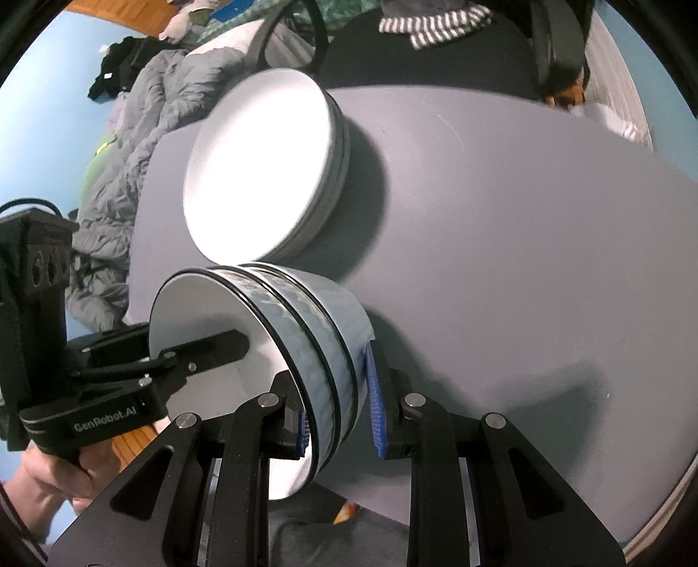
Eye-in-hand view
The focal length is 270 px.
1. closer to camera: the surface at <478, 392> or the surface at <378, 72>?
the surface at <478, 392>
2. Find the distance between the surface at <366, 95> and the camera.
192 millimetres
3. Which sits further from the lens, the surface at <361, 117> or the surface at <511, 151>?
the surface at <361, 117>
